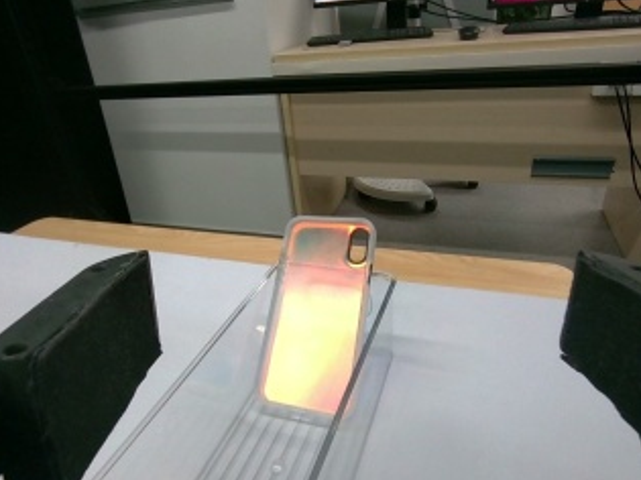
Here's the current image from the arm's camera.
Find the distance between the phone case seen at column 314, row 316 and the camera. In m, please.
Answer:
0.329 m.
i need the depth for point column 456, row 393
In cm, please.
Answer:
31.6 cm.
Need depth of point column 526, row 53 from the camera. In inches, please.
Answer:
46.0 in.
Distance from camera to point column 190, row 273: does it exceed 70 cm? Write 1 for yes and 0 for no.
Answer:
0
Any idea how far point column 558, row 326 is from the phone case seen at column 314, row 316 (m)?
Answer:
0.207 m.
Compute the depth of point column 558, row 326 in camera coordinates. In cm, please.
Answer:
36.8 cm.
